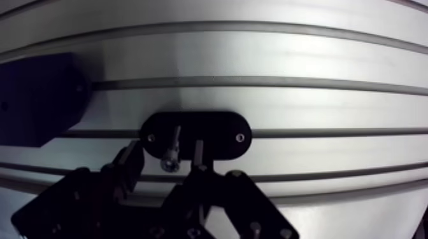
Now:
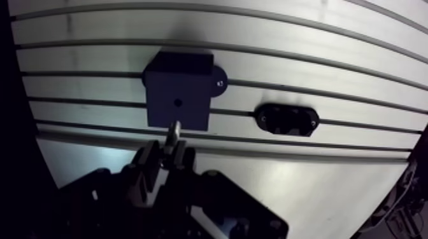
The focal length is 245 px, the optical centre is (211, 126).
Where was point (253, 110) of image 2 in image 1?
[137, 127]
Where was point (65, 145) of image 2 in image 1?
out of view
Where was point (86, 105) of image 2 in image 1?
out of view
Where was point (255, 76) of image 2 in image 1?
[125, 71]
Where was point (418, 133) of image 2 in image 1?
out of view
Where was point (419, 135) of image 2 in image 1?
out of view
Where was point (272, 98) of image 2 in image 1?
[160, 102]
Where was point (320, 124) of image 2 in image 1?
[259, 140]
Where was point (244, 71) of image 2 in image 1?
[109, 66]
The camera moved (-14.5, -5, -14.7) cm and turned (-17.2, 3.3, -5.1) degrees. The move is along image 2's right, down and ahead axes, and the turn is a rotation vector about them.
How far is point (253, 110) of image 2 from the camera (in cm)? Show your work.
In image 1: (137, 127)
Lens distortion: small
With the camera's turn undone = (137, 127) rotated by (17.2, -3.3, 5.1) degrees = (121, 43)
Shift in x = 121 − 253 = -132 px
Pixels from centre = 121 − 211 = -90 px
Depth = (focal length × move right − pixels from centre × move ahead) ÷ shift = (245 × (-14.5) − (-90) × (-14.7)) ÷ (-132) = (-3552.5 − 1323) ÷ (-132) = -4875.5 ÷ (-132) = 36.9 cm
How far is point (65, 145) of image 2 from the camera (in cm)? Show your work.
In image 1: out of view, so can't triangulate
Estimated depth ≈ 39.4 cm
